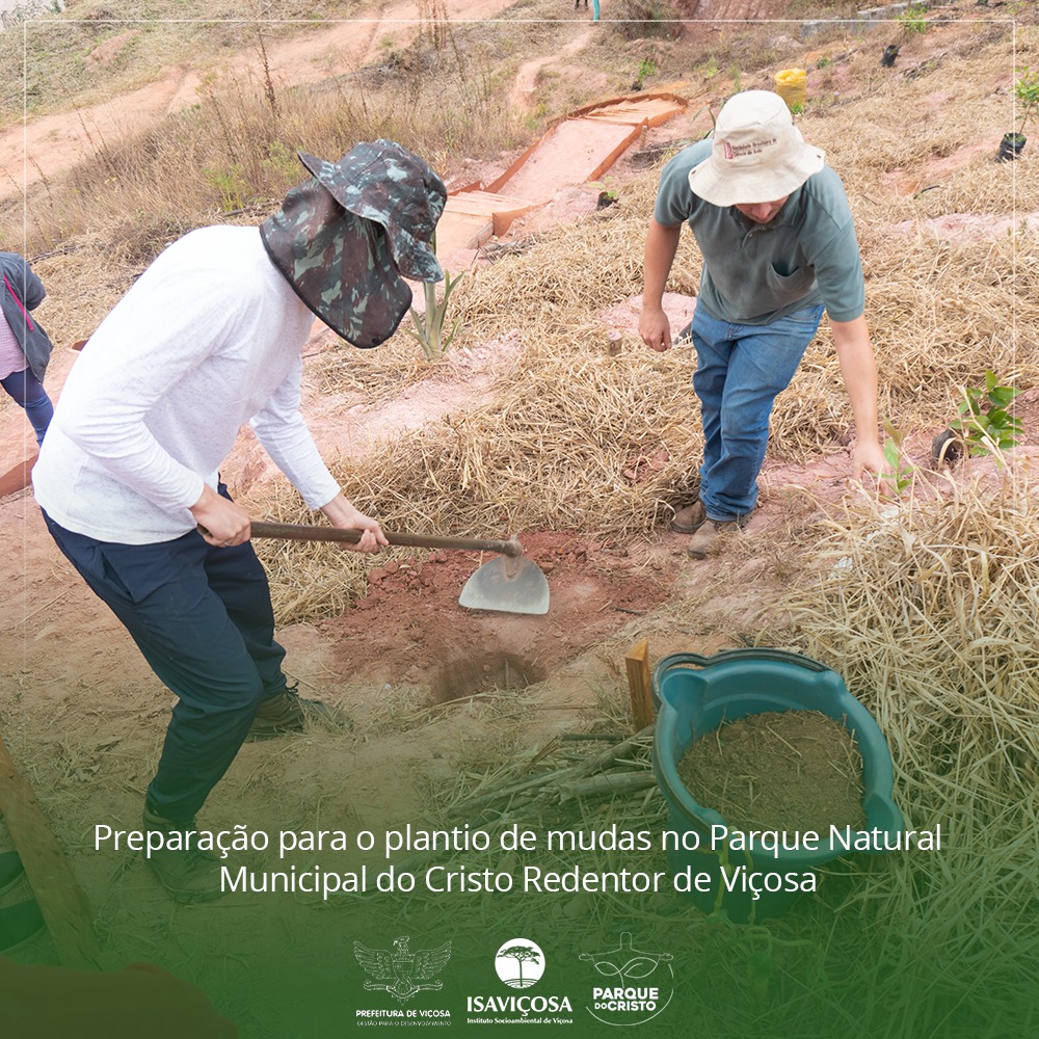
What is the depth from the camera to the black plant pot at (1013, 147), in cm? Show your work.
Edge pixels: (1017, 132), (1002, 162)
True size across the line of sight ≈ 23.8 cm
Size in the image = √((1017 - 1002)² + (162 - 132)²) = 34 px
Focal length ≈ 830 px
Distance from the camera = focal length × true size / size in the image = 830 × 23.8 / 34 = 581.0 cm
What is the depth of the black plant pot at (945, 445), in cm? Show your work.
Edge pixels: (950, 427), (950, 466)
True size across the line of sight ≈ 15.1 cm
Size in the image = 466 - 427 = 39 px
Distance from the camera = focal length × true size / size in the image = 830 × 15.1 / 39 = 321.4 cm
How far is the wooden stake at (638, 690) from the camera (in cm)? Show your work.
Edge pixels: (636, 645), (644, 728)
True size across the line of sight ≈ 20.1 cm
Size in the image = √((644 - 636)² + (728 - 645)²) = 83 px
Distance from the camera = focal length × true size / size in the image = 830 × 20.1 / 83 = 201.0 cm
